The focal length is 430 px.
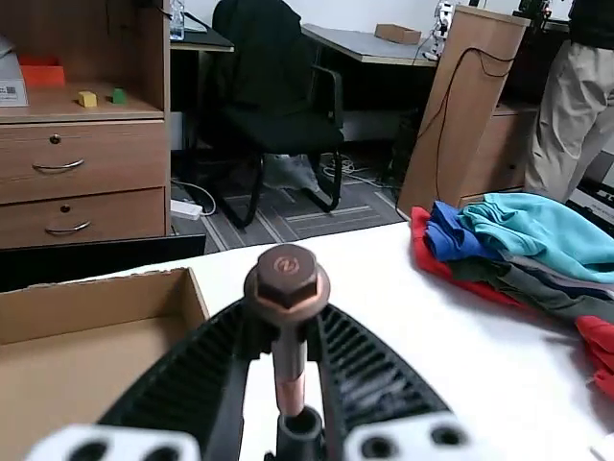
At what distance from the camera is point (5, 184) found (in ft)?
3.497

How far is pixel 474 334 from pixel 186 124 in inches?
76.76

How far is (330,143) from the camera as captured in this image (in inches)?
72.87

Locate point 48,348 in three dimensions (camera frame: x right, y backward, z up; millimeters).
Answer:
(-225, -376, -102)

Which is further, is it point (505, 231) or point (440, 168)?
point (440, 168)

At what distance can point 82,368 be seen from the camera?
358 millimetres

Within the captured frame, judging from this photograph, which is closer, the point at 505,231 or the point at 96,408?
the point at 96,408

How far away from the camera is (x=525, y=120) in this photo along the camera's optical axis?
70.08 inches

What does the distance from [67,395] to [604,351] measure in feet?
1.547

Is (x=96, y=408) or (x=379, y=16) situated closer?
(x=96, y=408)

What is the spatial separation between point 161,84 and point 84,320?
3.176 ft

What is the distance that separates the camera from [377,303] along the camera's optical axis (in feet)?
1.536

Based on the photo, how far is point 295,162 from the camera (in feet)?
7.992

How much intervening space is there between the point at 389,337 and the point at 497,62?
1479 mm

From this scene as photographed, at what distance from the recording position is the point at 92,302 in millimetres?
385

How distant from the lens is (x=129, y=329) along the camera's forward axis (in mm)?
400

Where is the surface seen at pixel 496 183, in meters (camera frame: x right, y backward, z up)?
(0.832, -1.918, 0.204)
